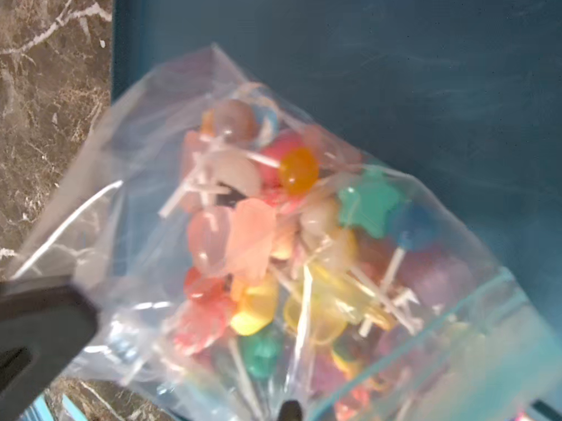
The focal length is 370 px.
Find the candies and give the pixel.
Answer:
[265,233]

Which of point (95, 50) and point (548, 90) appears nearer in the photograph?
point (548, 90)

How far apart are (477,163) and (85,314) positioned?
13.2 cm

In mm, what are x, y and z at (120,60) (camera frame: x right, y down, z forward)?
(-95, -83, 228)

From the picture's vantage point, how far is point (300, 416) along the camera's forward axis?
8.6 centimetres

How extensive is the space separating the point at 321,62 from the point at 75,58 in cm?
20.5

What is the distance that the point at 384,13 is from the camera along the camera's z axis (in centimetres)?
14.0

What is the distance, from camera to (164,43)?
21.4 centimetres

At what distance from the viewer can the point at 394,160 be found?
0.473 feet

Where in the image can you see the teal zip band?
(467,355)

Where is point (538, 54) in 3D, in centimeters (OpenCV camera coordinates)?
(8.3, -4.7, 11.3)

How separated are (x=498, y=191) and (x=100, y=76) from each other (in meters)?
0.252

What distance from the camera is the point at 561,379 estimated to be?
0.394ft

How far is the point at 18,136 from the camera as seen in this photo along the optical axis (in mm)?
341

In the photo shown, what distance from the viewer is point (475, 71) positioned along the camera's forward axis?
124mm

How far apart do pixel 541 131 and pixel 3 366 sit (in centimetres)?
17.3

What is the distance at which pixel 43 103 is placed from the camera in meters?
0.309

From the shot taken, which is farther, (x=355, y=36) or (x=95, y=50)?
(x=95, y=50)

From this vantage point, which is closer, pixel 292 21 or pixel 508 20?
pixel 508 20
